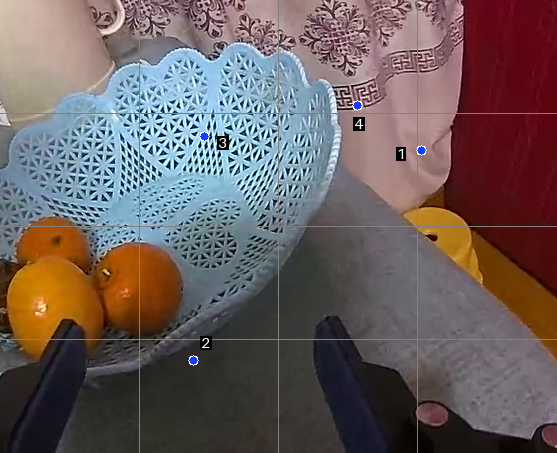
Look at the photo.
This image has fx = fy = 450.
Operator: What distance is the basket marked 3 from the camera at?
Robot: 27.1 centimeters.
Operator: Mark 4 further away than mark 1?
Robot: No.
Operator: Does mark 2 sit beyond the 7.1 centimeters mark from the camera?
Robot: Yes.
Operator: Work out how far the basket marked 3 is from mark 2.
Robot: 14.7 centimeters.
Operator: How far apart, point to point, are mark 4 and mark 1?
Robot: 26.1 centimeters.
